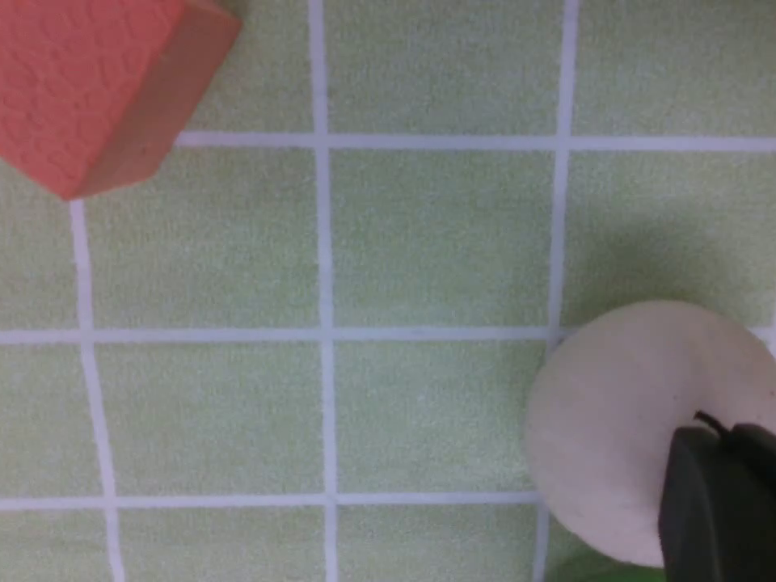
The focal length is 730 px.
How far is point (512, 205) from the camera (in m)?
0.146
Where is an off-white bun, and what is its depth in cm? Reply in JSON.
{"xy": [661, 362], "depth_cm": 12.2}
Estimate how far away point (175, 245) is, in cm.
14.4
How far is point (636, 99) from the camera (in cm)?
14.2
